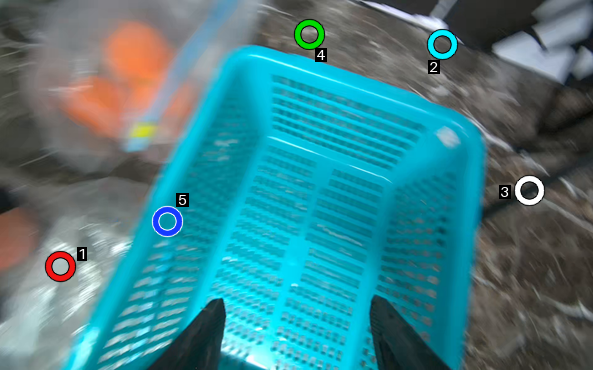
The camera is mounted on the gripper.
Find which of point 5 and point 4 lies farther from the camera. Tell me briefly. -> That's point 4.
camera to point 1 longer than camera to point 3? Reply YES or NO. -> NO
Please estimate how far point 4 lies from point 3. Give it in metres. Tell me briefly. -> Somewhere around 0.404 m.
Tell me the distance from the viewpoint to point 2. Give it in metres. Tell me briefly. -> Close to 0.372 m.
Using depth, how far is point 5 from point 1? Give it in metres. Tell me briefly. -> ~0.201 m
